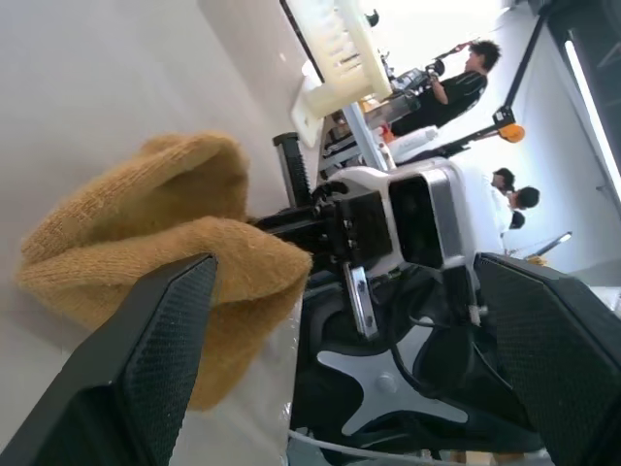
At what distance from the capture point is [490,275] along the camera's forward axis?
0.309ft

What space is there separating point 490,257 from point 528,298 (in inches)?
0.77

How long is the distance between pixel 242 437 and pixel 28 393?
0.306ft

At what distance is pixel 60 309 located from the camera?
0.107 meters

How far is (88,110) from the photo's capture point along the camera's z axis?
151 mm

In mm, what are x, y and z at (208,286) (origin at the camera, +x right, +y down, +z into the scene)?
(-26, 13, 96)

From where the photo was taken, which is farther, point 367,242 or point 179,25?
point 179,25

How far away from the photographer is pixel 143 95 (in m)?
0.187

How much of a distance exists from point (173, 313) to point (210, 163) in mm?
71

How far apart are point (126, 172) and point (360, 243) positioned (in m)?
0.115

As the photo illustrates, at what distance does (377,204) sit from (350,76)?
0.177 meters

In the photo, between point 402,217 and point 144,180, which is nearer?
point 144,180

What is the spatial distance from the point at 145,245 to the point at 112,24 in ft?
0.469

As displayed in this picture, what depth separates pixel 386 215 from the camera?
198 mm

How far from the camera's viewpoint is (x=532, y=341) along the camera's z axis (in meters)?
0.076

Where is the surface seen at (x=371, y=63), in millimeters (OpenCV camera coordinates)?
(49, -138, 306)

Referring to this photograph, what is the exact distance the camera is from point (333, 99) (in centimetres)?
43.6

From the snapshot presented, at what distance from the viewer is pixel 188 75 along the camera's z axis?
0.236 m

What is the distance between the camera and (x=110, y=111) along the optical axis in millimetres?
162

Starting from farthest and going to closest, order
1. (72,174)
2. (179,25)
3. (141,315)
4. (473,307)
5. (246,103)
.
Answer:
(246,103), (179,25), (473,307), (72,174), (141,315)

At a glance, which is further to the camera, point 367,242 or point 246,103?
point 246,103

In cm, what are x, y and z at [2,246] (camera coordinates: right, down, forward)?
(-8.4, 0.3, 10.3)

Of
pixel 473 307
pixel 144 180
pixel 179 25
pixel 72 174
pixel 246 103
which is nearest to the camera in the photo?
pixel 144 180
